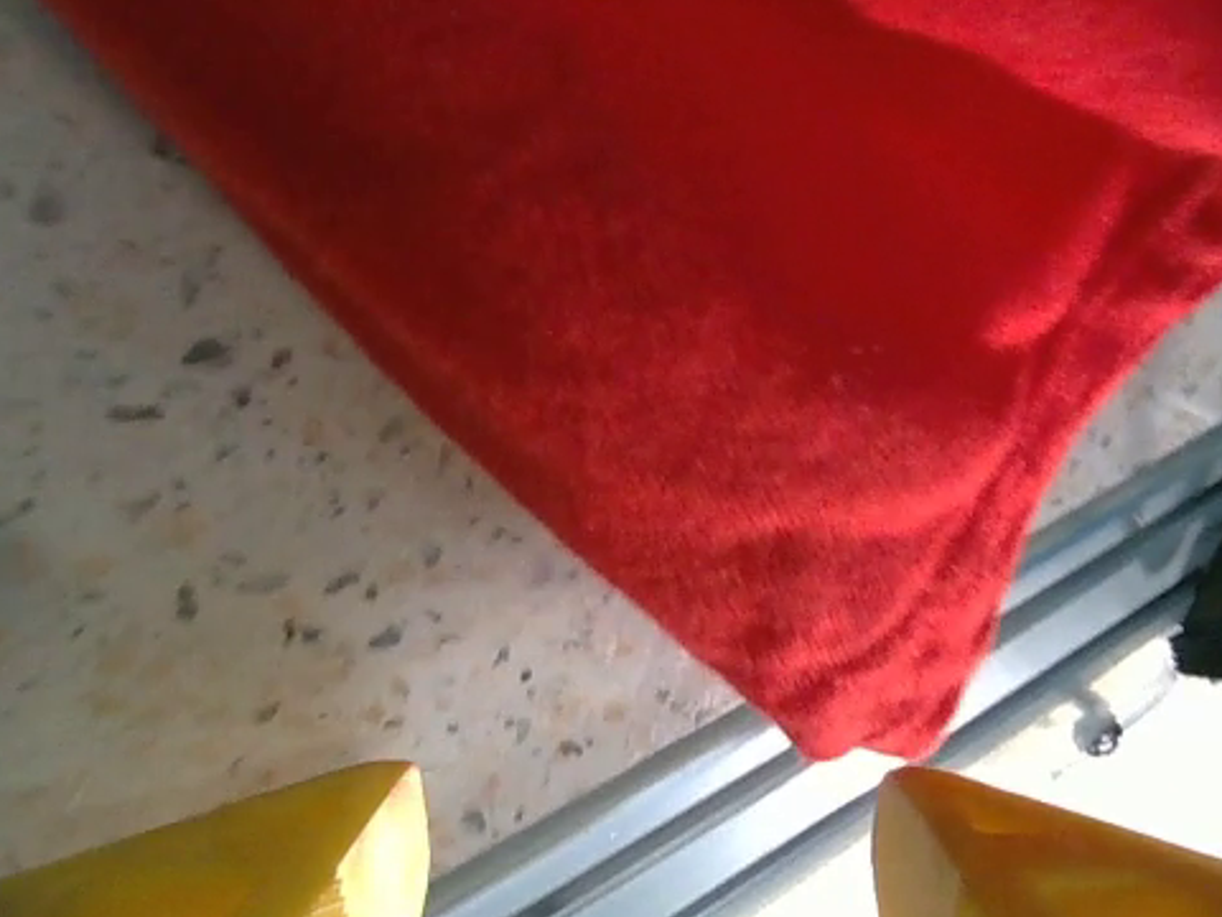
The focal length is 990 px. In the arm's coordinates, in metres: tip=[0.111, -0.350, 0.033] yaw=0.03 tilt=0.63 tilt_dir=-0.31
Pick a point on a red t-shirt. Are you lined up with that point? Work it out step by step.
Red t-shirt: pixel (787, 278)
Where the gripper would land if lowered vertically: (538, 674)
Offset right in the image ≈ 0.027 m
Offset up in the image ≈ 0.040 m
Image right, in the arm's axes = (cos(yaw), sin(yaw)) = (cos(0.03), sin(0.03)) = (1.000, 0.030)
Image up, in the arm's axes = (-sin(yaw), cos(yaw)) = (-0.030, 1.000)
Move = offset right × image right + offset up × image up = 0.027 × (1.000, 0.030) + 0.040 × (-0.030, 1.000) = (0.026, 0.041) m
Goal = tip + move = (0.111, -0.350) + (0.026, 0.041) = (0.137, -0.309) m
Distance to move = √(0.026² + 0.041²) = 0.049 m
Lined up (within 0.02 m)? 0.049 ≥ 0.02, so no
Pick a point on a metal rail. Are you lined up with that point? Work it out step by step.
Metal rail: pixel (660, 864)
Where the gripper would land if lowered vertically: (538, 674)
Offset right in the image ≈ 0.016 m
Offset up in the image ≈ -0.056 m
Image right, in the arm's axes = (cos(yaw), sin(yaw)) = (cos(0.03), sin(0.03)) = (1.000, 0.030)
Image up, in the arm's axes = (-sin(yaw), cos(yaw)) = (-0.030, 1.000)
Move = offset right × image right + offset up × image up = 0.016 × (1.000, 0.030) + (-0.056) × (-0.030, 1.000) = (0.018, -0.056) m
Goal = tip + move = (0.111, -0.350) + (0.018, -0.056) = (0.129, -0.406) m
Distance to move = √(0.018² + (-0.056)²) = 0.059 m
Lined up (within 0.02 m)? 0.059 ≥ 0.02, so no
